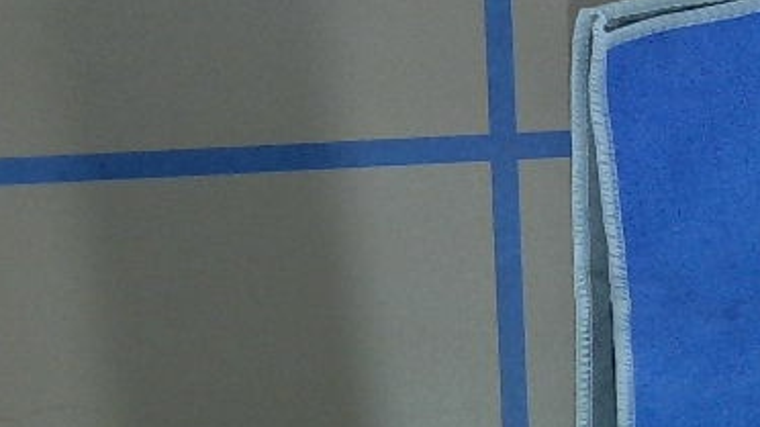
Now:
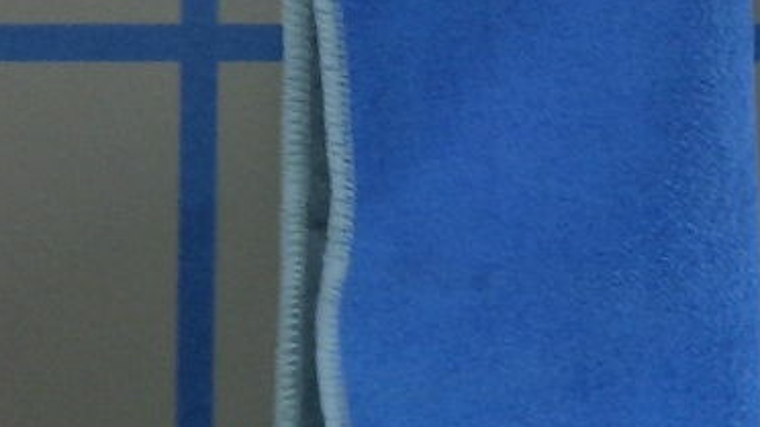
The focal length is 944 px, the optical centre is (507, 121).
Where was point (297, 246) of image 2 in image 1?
[583, 287]
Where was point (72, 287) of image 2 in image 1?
[420, 326]
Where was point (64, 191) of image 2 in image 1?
[412, 258]
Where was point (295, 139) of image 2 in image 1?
[579, 213]
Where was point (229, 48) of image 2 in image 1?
[525, 149]
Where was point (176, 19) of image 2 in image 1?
[487, 130]
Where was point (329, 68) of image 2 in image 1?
[603, 162]
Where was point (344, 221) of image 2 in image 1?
[619, 271]
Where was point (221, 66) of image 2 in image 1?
[519, 163]
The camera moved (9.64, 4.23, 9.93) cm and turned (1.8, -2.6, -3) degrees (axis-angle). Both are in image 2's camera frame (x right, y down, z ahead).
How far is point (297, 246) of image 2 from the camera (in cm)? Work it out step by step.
Same point in image 1: (583, 287)
Lens distortion: small
With the camera's turn undone = (583, 287) rotated by (-1.8, 2.6, 3) degrees = (617, 323)
Disparity in x = 617 - 297 = 320 px
Pixels from centre = 617 - 507 = 110 px
Depth = (focal length * move right - pixels from centre * move ahead) / disparity = (944 * 9.64 - 110 * 9.93) / 320 = (9100.16 - 1092.3) / 320 = 8007.86 / 320 = 25.0 cm
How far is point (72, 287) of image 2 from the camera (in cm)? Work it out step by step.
Same point in image 1: (420, 326)
Lens distortion: small
With the camera's turn undone = (420, 326) rotated by (-1.8, 2.6, 3) degrees = (451, 353)
Disparity in x = 451 - 72 = 379 px
Pixels from centre = 451 - 507 = -56 px
Depth = (focal length * move right - pixels from centre * move ahead) / disparity = (944 * 9.64 - (-56) * 9.93) / 379 = (9100.16 - (-556.08)) / 379 = 9656.24 / 379 = 25.5 cm
